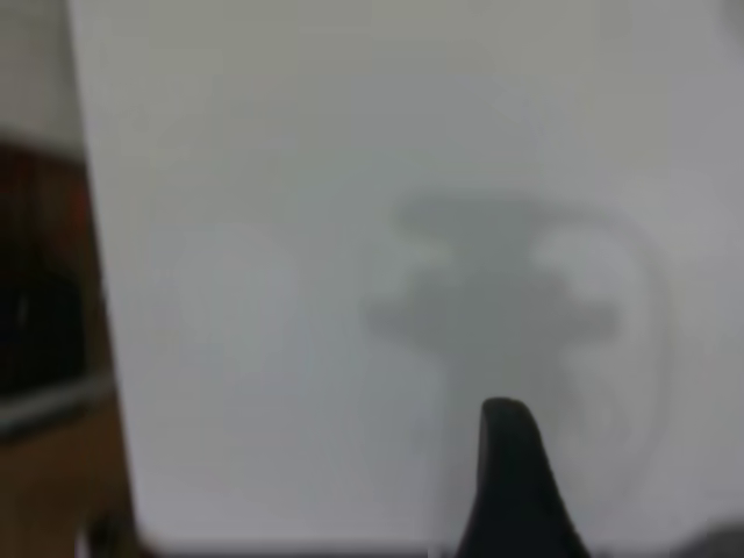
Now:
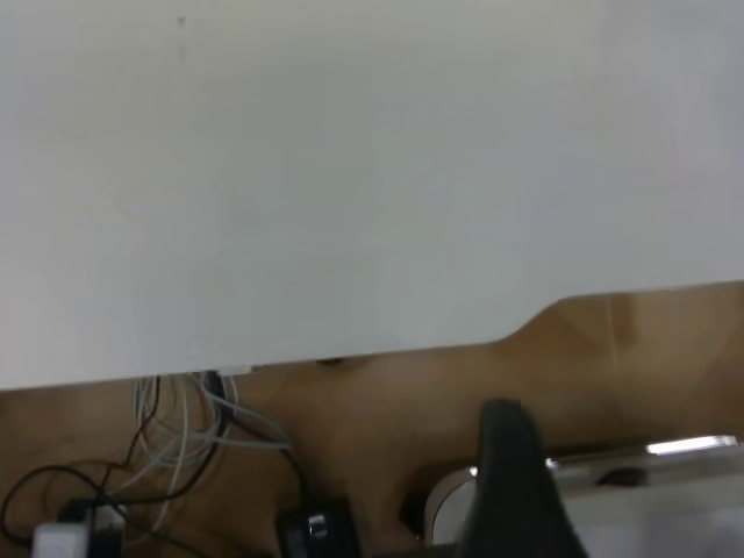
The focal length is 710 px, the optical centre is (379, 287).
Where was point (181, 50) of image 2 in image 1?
[364, 279]
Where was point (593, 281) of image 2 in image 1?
out of view
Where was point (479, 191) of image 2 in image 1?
[645, 415]
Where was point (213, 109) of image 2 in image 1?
[392, 333]
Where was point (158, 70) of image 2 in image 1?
[346, 298]
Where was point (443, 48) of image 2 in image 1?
[610, 272]
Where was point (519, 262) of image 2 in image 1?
[685, 487]
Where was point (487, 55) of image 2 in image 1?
[657, 279]
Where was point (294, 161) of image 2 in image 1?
[465, 380]
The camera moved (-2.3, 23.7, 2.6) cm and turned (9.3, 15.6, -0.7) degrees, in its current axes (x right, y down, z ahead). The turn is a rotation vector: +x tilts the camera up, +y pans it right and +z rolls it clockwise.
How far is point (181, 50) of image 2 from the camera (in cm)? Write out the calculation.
Same point in image 1: (364, 279)
Lens distortion: small
With the camera's turn undone = (364, 279) rotated by (-9.3, -15.6, 0.7) degrees = (162, 397)
Parallax in y = 397 − 50 = 347 px
Pixels from centre = 397 − 287 = 110 px
Depth = (focal length × move down − pixels from centre × move ahead) / parallax = (710 × 23.7 − 110 × 2.6) / 347 = (16827 − 286) / 347 = 16541 / 347 = 47.7 cm
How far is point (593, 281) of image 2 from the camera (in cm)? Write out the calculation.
Same point in image 1: out of view, so can't triangulate
Depth by eye ≈ 47.5 cm
